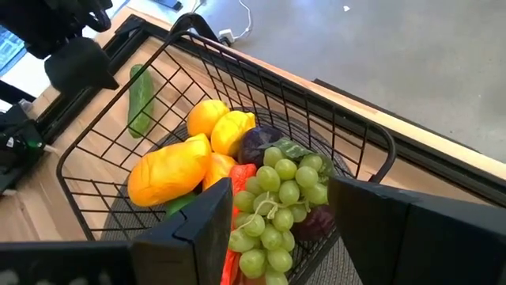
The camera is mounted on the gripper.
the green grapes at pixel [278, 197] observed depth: 22 centimeters.
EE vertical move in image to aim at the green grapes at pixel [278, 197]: Down.
